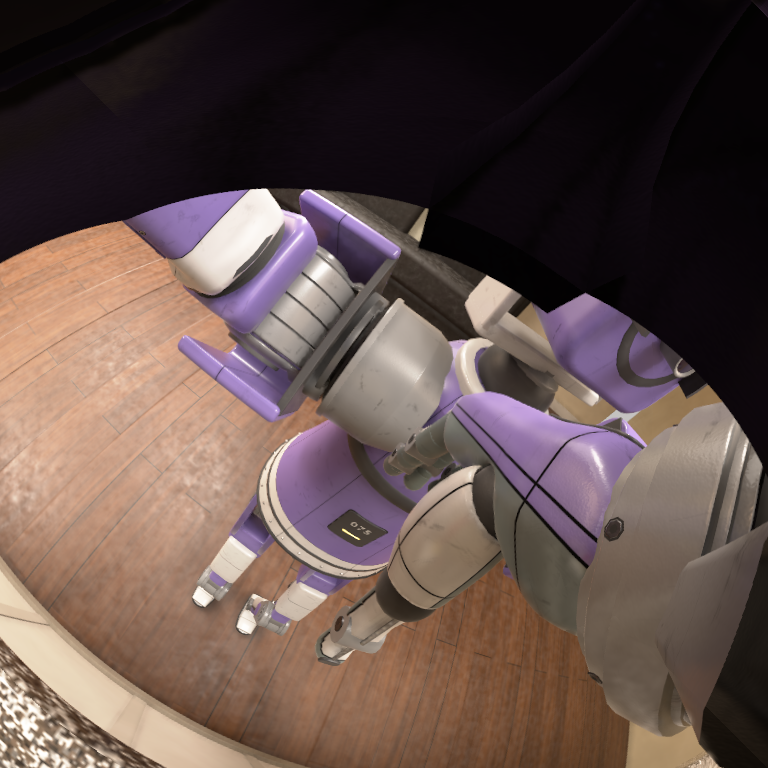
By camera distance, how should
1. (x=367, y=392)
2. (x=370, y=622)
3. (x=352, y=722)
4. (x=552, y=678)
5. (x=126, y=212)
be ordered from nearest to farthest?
(x=126, y=212) → (x=370, y=622) → (x=367, y=392) → (x=352, y=722) → (x=552, y=678)

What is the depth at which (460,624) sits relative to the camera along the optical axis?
59.64 inches

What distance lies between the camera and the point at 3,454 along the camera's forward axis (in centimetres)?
77.8

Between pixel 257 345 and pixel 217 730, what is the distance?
1.432 metres

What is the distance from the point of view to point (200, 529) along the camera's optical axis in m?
1.205

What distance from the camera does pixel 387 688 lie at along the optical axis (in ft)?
3.616

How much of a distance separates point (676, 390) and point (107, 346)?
5769 mm

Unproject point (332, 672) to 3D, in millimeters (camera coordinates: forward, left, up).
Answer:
(1062, 214, -1201)

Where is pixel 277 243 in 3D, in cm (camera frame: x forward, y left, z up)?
(20.3, 6.9, 9.1)

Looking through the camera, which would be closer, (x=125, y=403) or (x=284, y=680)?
(x=284, y=680)

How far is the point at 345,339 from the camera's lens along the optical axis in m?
0.266

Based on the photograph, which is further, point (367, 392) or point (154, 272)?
point (154, 272)

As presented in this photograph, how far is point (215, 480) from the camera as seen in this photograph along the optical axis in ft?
4.562

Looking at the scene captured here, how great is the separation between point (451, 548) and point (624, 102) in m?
0.095

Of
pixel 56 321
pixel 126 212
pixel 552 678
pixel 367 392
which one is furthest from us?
pixel 552 678

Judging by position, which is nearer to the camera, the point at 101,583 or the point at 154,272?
the point at 101,583

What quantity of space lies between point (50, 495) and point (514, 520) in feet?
5.379

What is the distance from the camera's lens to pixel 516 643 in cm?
156.7

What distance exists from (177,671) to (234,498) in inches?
32.16

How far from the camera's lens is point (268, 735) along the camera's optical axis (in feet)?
2.433

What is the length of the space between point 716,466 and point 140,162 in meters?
0.066

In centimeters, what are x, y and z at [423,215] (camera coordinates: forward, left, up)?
(343.3, -43.3, 184.6)

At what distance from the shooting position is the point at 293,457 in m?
0.453
